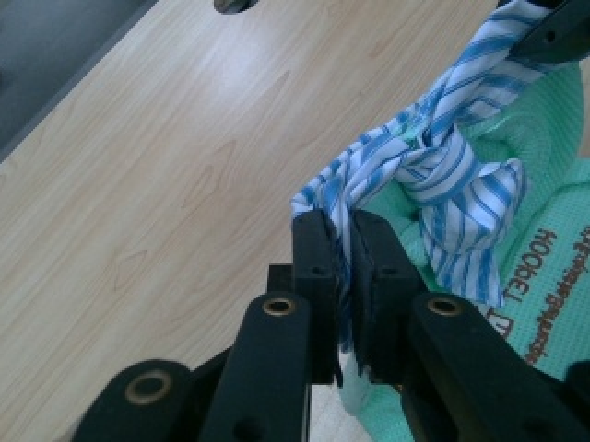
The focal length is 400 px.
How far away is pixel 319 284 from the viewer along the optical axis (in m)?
0.076

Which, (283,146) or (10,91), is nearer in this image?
(283,146)

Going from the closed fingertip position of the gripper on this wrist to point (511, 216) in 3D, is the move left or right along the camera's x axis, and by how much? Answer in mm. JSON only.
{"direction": "right", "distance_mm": 54}

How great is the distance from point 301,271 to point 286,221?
171mm

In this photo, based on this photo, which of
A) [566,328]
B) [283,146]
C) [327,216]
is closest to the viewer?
[327,216]

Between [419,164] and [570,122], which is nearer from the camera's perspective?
[419,164]

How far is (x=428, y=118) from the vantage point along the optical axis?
104mm

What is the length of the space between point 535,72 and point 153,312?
226mm

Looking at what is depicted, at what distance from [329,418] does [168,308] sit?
113 mm

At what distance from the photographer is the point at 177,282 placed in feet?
0.814

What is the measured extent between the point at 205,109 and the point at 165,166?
55 mm

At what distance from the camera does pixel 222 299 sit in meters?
0.236

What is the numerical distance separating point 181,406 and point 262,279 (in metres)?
0.183

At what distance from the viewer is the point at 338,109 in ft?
0.908

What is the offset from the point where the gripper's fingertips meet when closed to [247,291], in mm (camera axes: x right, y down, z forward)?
(-38, 35, 122)

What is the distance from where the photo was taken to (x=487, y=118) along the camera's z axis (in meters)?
0.133

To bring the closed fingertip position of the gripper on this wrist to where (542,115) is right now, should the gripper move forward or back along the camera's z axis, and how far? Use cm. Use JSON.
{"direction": "forward", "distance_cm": 3.3}

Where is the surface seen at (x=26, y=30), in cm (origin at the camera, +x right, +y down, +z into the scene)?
(-99.5, -70.8, 146.0)

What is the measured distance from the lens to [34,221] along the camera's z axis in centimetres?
29.9

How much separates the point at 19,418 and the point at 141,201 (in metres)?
0.150

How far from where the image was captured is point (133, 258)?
10.37 inches

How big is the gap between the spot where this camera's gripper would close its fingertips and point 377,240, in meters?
0.028

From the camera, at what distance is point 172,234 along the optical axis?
0.264 m

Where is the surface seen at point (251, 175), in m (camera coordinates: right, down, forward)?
(-0.029, -0.031, 0.270)

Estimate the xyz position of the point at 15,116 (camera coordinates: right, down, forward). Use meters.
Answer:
(-0.886, -0.331, 1.250)

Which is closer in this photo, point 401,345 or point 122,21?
point 401,345

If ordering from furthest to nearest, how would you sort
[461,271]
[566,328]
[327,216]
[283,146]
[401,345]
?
1. [283,146]
2. [566,328]
3. [461,271]
4. [327,216]
5. [401,345]
